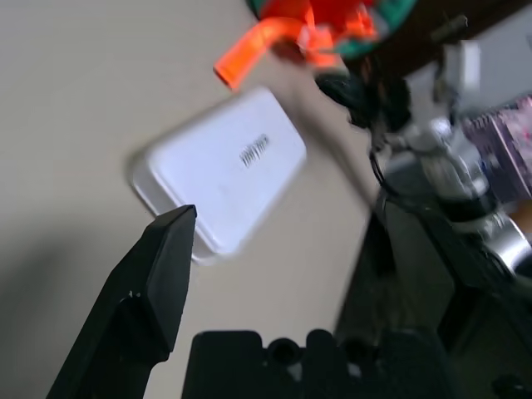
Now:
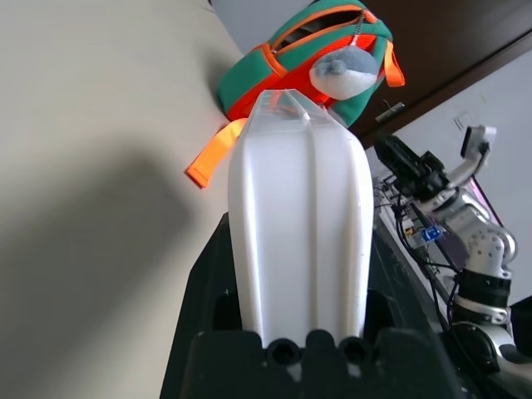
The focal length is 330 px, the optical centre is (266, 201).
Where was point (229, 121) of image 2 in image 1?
[258, 21]
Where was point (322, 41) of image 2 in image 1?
out of view
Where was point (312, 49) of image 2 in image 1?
out of view
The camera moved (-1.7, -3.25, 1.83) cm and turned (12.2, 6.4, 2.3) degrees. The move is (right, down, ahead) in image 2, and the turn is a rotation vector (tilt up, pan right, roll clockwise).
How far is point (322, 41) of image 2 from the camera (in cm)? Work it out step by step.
Match in image 1: out of view, so can't triangulate
Estimated depth ≈ 44.2 cm
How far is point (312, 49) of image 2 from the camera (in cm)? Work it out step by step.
Match in image 1: out of view, so can't triangulate
Estimated depth ≈ 44.4 cm
